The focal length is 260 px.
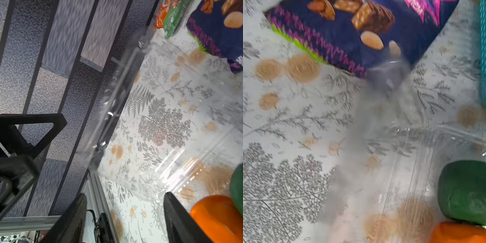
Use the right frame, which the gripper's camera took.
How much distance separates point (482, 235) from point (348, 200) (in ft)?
0.46

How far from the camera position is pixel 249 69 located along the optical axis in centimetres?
33.9

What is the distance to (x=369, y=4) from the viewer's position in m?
0.30

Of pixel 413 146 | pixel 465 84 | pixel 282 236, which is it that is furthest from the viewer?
pixel 465 84

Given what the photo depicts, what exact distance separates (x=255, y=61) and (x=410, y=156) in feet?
0.72

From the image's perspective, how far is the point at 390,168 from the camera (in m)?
0.31

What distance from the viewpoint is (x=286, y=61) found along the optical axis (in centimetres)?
34.5

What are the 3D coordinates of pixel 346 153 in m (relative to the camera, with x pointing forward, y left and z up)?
(0.314, 0.018, -0.035)

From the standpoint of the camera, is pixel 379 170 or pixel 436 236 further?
pixel 379 170

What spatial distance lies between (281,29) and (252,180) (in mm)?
169

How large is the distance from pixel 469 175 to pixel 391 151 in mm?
98

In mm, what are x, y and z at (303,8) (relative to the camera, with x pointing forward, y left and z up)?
(318, 70, 126)

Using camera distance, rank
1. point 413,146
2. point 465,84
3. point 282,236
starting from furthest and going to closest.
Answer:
1. point 465,84
2. point 413,146
3. point 282,236

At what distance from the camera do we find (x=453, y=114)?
335 mm

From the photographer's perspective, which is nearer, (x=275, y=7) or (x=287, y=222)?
(x=287, y=222)

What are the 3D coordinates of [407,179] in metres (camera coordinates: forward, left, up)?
(0.308, -0.052, -0.064)

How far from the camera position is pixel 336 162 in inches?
12.25

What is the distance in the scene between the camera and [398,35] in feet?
1.01

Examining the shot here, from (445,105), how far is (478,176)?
0.375 feet

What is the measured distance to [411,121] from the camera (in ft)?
1.08

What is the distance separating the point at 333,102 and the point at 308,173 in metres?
0.08

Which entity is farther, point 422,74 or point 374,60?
point 422,74

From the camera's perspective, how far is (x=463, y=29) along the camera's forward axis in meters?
0.38
